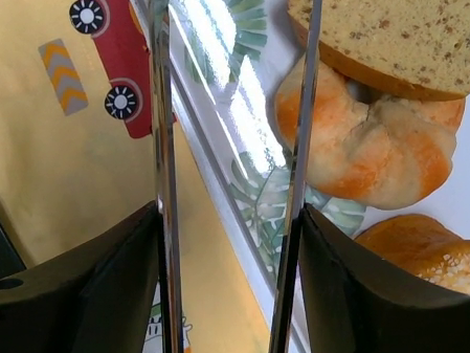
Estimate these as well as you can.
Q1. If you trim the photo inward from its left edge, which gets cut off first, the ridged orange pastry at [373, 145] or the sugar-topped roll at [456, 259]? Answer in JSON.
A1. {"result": "the ridged orange pastry"}

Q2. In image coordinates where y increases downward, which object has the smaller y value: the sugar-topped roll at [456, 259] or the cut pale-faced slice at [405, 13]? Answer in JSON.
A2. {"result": "the cut pale-faced slice"}

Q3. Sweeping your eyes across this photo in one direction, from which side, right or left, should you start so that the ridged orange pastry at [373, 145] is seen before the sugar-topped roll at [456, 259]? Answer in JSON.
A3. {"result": "left"}

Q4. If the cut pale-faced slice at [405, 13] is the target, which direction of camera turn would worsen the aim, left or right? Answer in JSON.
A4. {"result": "left"}

